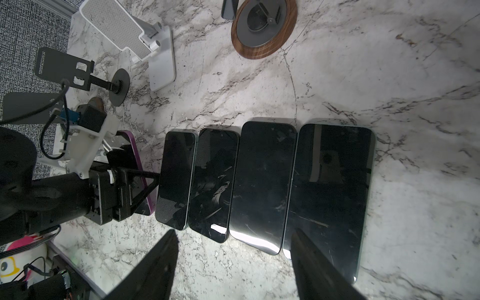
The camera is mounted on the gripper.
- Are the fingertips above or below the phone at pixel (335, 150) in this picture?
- The fingertips appear below the phone at pixel (335, 150) in the picture.
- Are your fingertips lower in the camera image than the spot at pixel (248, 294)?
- No.
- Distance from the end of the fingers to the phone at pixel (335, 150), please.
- It measures 5.5 in.
